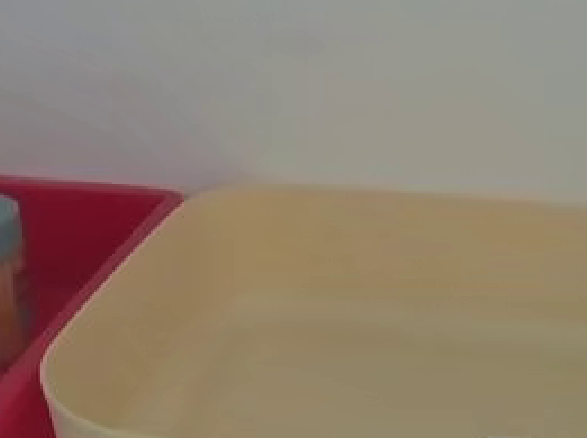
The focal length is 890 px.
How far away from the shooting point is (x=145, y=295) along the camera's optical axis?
42.5 centimetres

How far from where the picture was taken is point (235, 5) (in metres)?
0.493

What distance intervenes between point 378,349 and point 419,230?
70mm

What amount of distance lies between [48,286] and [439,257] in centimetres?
23.2

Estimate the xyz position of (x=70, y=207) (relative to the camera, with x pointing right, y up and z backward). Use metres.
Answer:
(-0.133, 0.006, -0.523)

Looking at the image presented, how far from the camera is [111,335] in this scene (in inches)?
15.28

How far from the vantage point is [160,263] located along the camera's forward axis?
44.4 cm

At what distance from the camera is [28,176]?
0.561 m

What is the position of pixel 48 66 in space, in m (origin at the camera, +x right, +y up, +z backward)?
(-0.148, 0.092, -0.534)

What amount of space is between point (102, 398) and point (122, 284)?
0.175ft

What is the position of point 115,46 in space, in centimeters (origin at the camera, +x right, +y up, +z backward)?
(-10.4, 10.1, -51.9)

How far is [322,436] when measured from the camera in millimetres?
416

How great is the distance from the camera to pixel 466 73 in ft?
1.567

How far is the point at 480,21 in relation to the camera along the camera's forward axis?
1.526ft

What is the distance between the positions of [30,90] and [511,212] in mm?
295

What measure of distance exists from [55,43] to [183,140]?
95mm

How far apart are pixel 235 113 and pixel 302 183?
0.057 metres

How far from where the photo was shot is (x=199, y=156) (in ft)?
1.750
